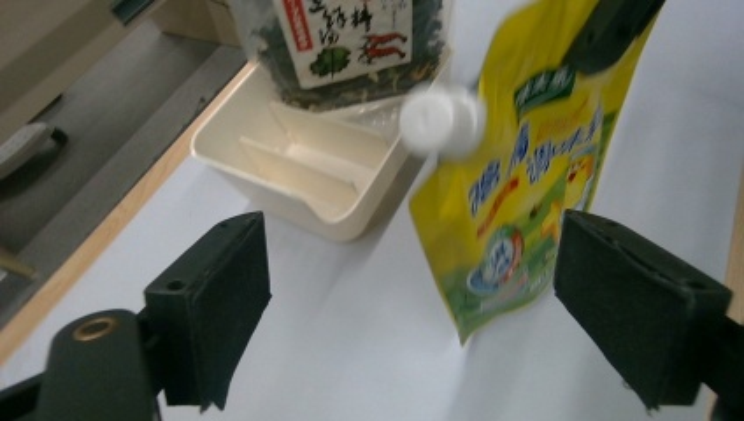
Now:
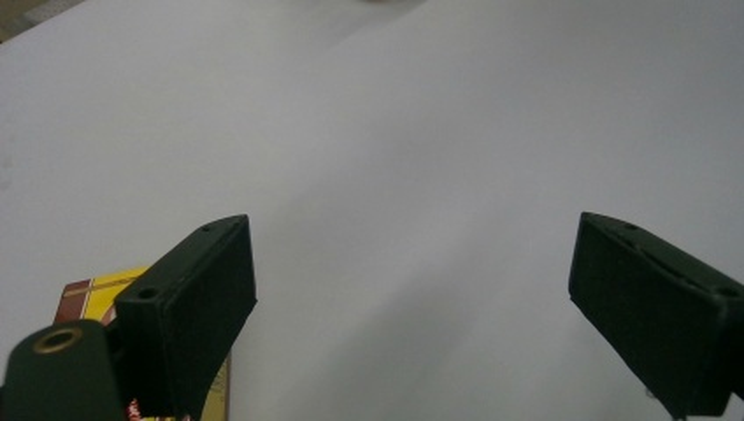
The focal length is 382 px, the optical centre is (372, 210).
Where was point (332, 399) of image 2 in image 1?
out of view
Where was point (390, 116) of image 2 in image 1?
[396, 363]
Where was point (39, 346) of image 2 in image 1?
on the gripper
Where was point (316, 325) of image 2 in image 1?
out of view
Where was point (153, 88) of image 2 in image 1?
hidden
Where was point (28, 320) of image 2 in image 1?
out of view
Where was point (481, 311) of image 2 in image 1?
out of view
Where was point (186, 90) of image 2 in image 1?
hidden
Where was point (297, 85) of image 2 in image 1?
[313, 344]
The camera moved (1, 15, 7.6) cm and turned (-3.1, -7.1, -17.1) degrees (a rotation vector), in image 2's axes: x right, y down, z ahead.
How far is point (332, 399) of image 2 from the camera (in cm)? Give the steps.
Match in image 1: out of view, so can't triangulate
Estimated depth ≈ 13.5 cm
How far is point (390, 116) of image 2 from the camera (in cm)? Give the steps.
Match in image 1: (396, 363)
Lens distortion: small
Without the rotation = (396, 363) rotated by (3.1, 7.1, 17.1) degrees = (400, 348)
Disparity in y = 348 - 116 = 232 px
Pixels from centre = 348 - 210 = 138 px
Depth = (focal length × move down - pixels from centre × move ahead) / disparity = (382 × 15 - 138 × 7.6) / 232 = (5730 - 1048.8) / 232 = 4681.2 / 232 = 20.2 cm
